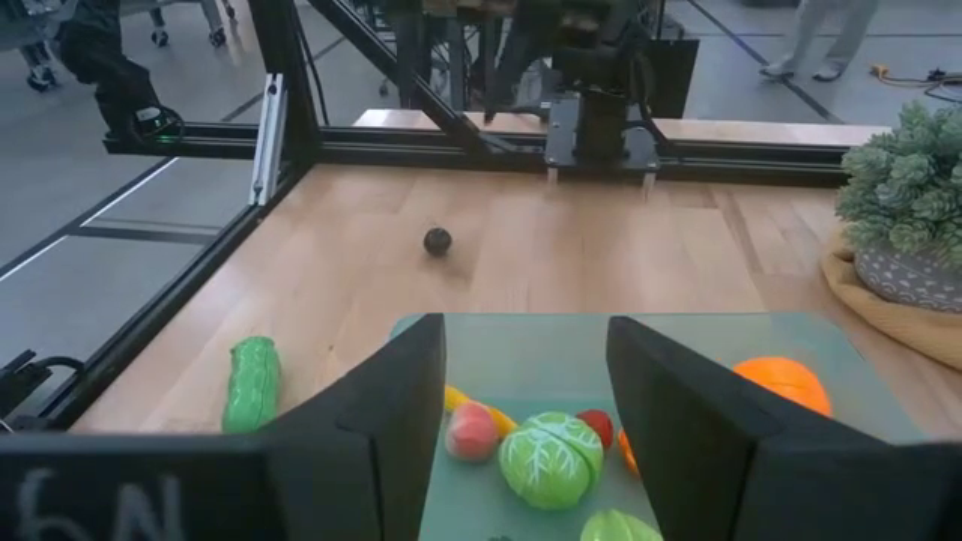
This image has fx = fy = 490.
Query: Is the straight-line distance from the robot's fingertips to the dark ball at [439, 241] at most 78 cm? Answer in JSON.
Result: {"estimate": true}
Query: To end up at the pink ball at [472, 430], does the dark ball at [439, 241] have to move farther from the camera or closer to it? Answer in JSON.
Result: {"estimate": "closer"}
Query: To get to the dark ball at [439, 241], what vertical direction in the photo does the pink ball at [472, 430] need to move in? Answer in JSON.
Result: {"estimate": "up"}
Query: Quick question: if the gripper goes left, does it move away from the pink ball at [472, 430]? Answer in JSON.
Result: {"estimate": false}
